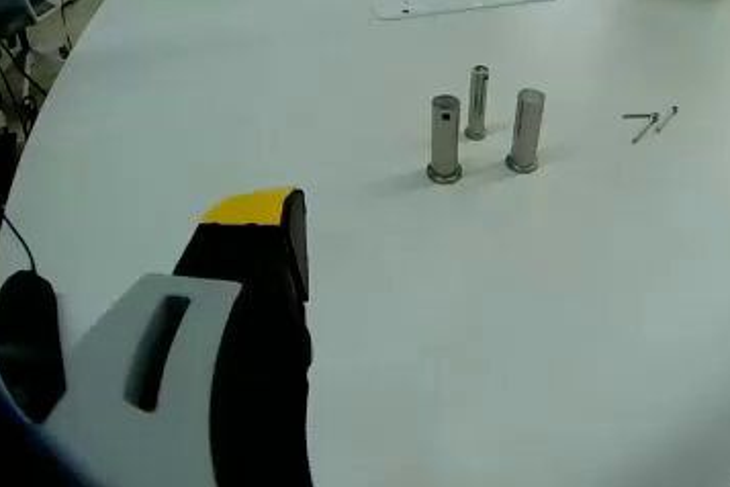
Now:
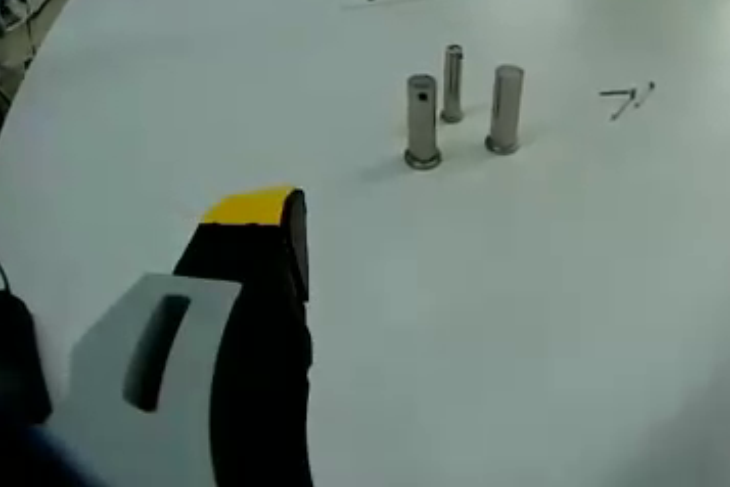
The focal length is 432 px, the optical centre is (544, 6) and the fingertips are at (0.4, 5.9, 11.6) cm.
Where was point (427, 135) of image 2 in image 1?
[448, 152]
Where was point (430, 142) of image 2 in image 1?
[451, 158]
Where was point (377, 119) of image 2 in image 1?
[399, 132]
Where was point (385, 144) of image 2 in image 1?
[407, 157]
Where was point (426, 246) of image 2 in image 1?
[441, 257]
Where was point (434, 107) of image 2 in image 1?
[457, 126]
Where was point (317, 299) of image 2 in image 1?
[320, 302]
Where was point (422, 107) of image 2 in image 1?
[445, 126]
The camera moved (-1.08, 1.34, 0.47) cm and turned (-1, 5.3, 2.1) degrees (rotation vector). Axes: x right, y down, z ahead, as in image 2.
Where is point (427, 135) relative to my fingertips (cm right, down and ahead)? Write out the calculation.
Same point in image 1: (448, 152)
Lens distortion: too large to triangulate
Estimated depth ≈ 26.8 cm
Right of the camera ≈ -7.7 cm
Down from the camera ≈ 8.5 cm
From the fingertips = (right, down, depth) − fingertips = (-7.7, 8.5, 26.8) − (0.4, 5.9, 11.6) = (-8.1, 2.6, 15.2) cm
Between the fingers? no
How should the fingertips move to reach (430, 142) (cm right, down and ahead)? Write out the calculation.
Same point in image 1: (451, 158)
Lens distortion: small
Corrected for the turn = (451, 158) rotated by (1, -5.3, -2.1) degrees = (415, 157)
Disparity in x = 415 − 430 = -15 px
Pixels from centre = 415 − 544 = -129 px
Depth = (focal length × move right − pixels from centre × move ahead) / disparity = (432 × (-1.08) − (-129) × 0.47) / (-15) = (-466.56 − (-60.63)) / (-15) = -405.93 / (-15) = 27.1 cm
Right of the camera ≈ -7.6 cm
Down from the camera ≈ 9.1 cm
From the fingertips = (right, down, depth) − fingertips = (-7.6, 9.1, 27.1) − (0.4, 5.9, 11.6) = (-8.0, 3.2, 15.5) cm
Between the fingers? no
